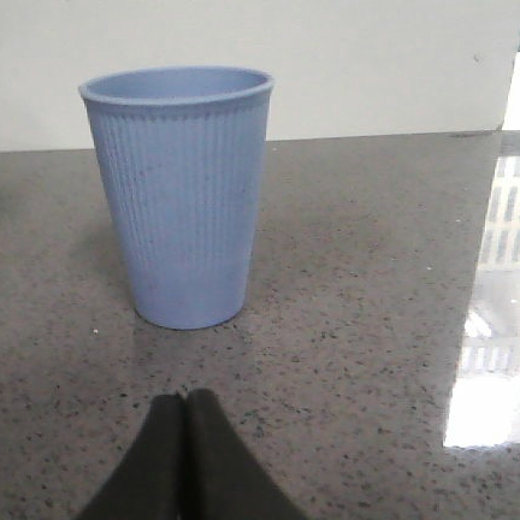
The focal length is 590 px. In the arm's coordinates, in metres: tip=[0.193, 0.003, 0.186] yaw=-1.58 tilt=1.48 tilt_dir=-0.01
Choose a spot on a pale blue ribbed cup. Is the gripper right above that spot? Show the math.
Pale blue ribbed cup: at (178, 133)
Going straight down, the gripper lands: below the picture
Offset right in the picture ~ 0.001 m
Offset up in the picture ~ 0.130 m
Picture right, in the arm's axes = (cos(yaw), sin(yaw)) = (cos(-1.58), sin(-1.58)) = (-0.009, -1.000)
Picture up, in the arm's axes = (-sin(yaw), cos(yaw)) = (1.000, -0.009)
Move = offset right * picture right + offset up * picture up = 0.001 * (-0.009, -1.000) + 0.130 * (1.000, -0.009) = (0.130, -0.002) m
Target = tip + move = (0.193, 0.003) + (0.130, -0.002) = (0.323, 0.001) m
Distance to move = sqrt(0.130**2 + (-0.002)**2) = 0.130 m
Lined up (within 0.02 m)? 0.130 >= 0.02, so no
